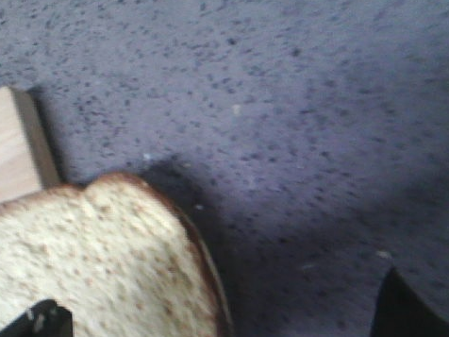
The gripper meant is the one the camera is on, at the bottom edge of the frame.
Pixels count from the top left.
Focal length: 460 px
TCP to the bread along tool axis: 5.0 cm
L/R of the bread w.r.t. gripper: Left
